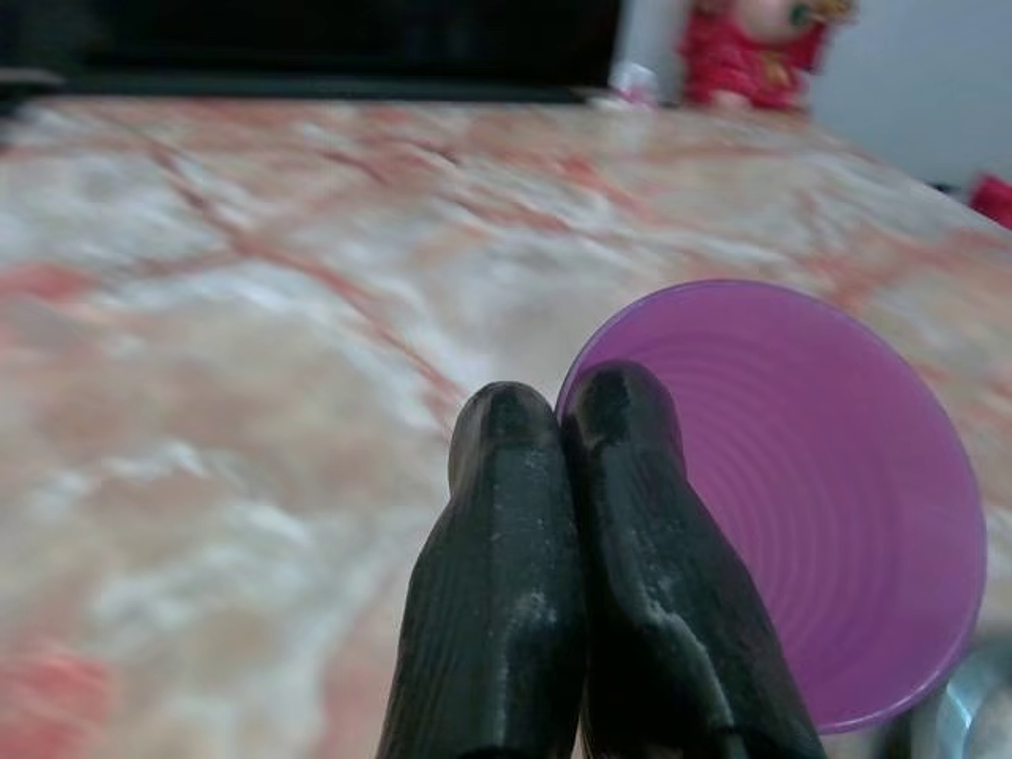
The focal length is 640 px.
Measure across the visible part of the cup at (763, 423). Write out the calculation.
Real size ~ 7.8 cm
Edge pixels: (658, 292), (954, 660)
Size in the image = sqrt((954 - 658)**2 + (660 - 292)**2) = 472 px
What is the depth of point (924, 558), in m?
0.114
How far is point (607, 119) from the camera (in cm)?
78.0
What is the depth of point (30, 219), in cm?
44.0
